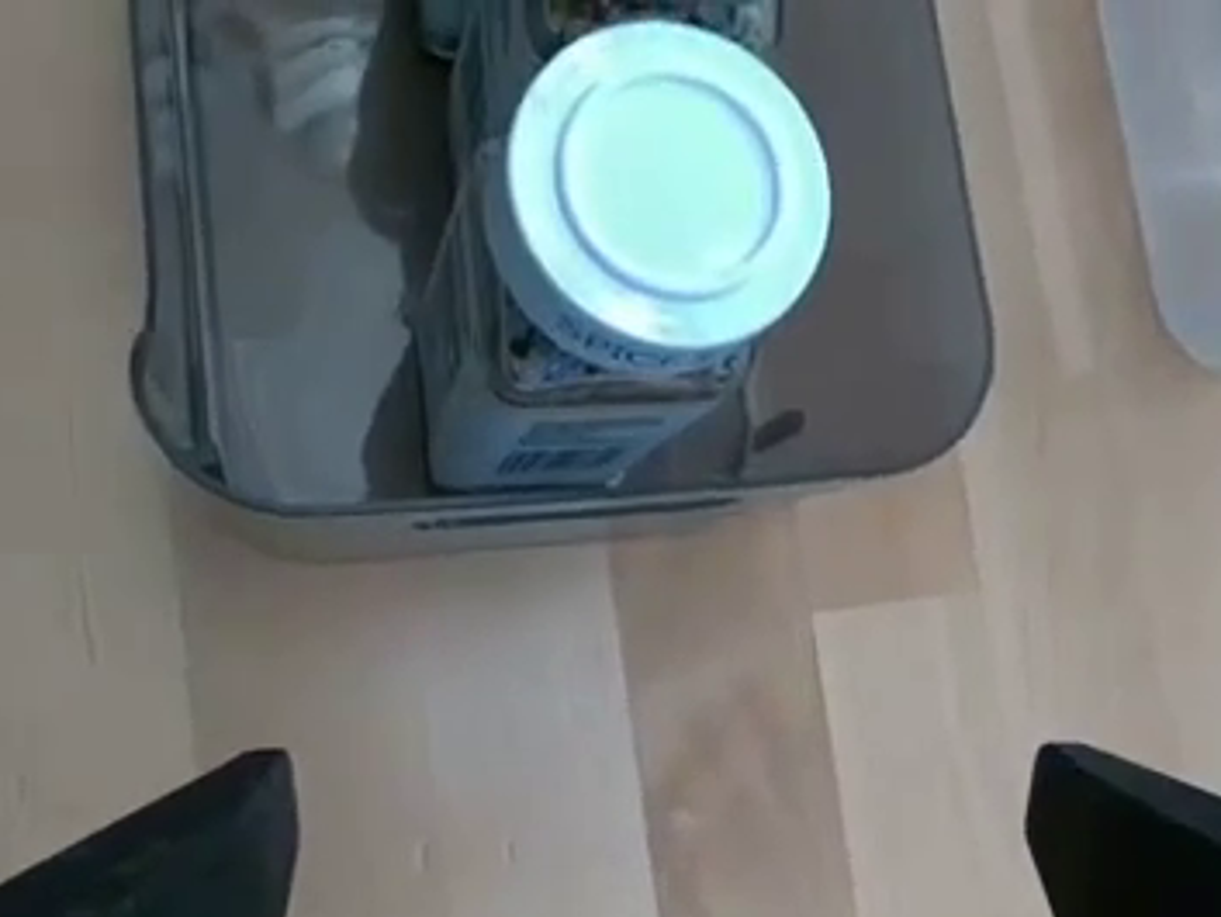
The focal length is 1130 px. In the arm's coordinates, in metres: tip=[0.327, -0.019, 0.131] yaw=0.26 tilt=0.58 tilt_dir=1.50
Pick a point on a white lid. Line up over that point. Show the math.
White lid: at (669, 192)
Where the gripper would land: (460, 826)
Gap right in the picture ≈ 0.010 m
Gap up in the picture ≈ 0.081 m
Picture right, in the arm's axes = (cos(yaw), sin(yaw)) = (cos(0.26), sin(0.26)) = (0.966, 0.257)
Picture up, in the arm's axes = (-sin(yaw), cos(yaw)) = (-0.257, 0.966)
Move = gap right · picture right + gap up · picture up = 0.010 · (0.966, 0.257) + 0.081 · (-0.257, 0.966) = (-0.011, 0.081) m
Goal = tip + move = (0.327, -0.019) + (-0.011, 0.081) = (0.316, 0.062) m
Distance to move = √((-0.011)² + 0.081²) = 0.082 m
Lined up before moving (within 0.02 m)? 0.082 ≥ 0.02, so no
